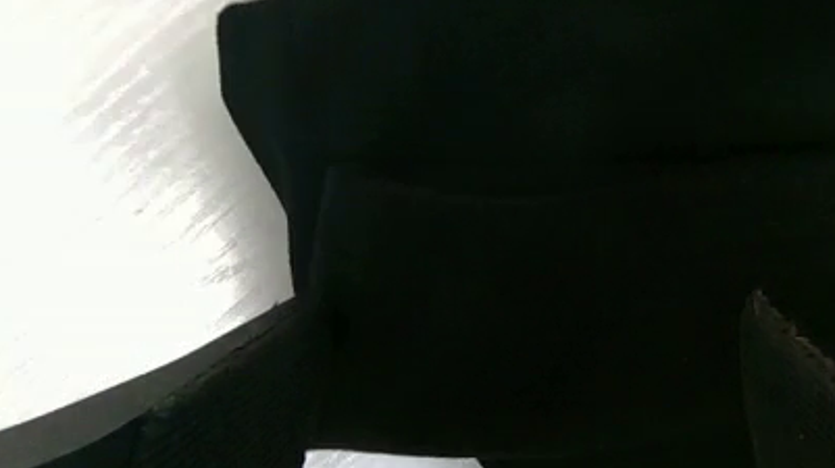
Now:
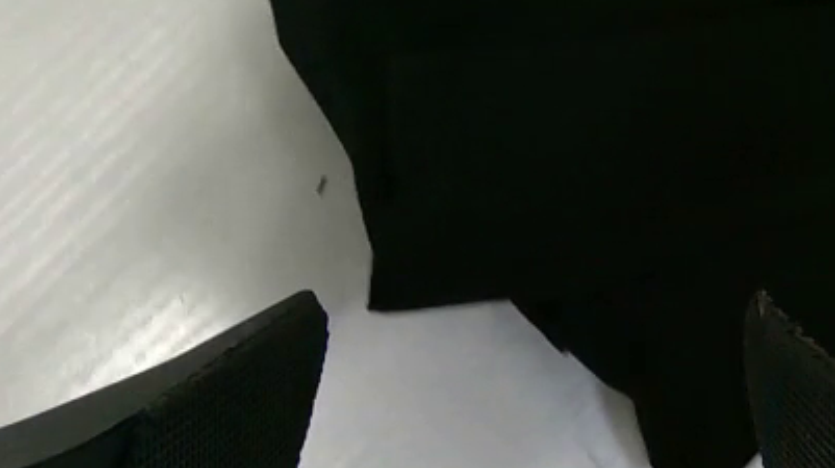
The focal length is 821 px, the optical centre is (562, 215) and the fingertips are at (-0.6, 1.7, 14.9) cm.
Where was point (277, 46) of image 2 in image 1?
[221, 99]
